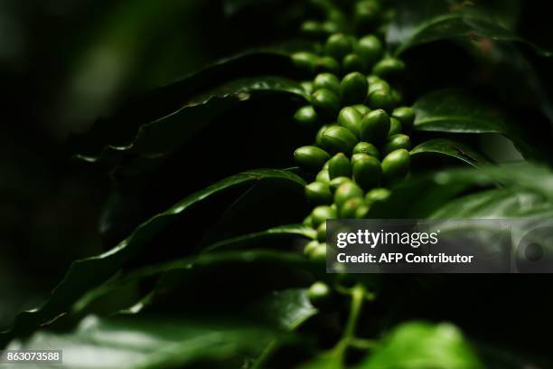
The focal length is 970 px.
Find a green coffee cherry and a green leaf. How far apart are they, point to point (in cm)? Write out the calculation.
Green coffee cherry: pixel (338, 139), depth ~ 38.1 cm
Green leaf: pixel (197, 116), depth ~ 41.1 cm
Difference in the image plane ~ 5.9 cm
Depth difference = 41.1 - 38.1 = 3.0 cm
Distance = sqrt(difference in the image plane**2 + depth difference**2) = sqrt(5.9**2 + 3.0**2) = 6.6 cm
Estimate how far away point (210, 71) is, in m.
0.454
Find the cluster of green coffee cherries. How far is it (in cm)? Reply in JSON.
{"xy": [351, 131], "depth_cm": 38.7}
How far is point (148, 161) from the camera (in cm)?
43.9
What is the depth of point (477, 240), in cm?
32.7
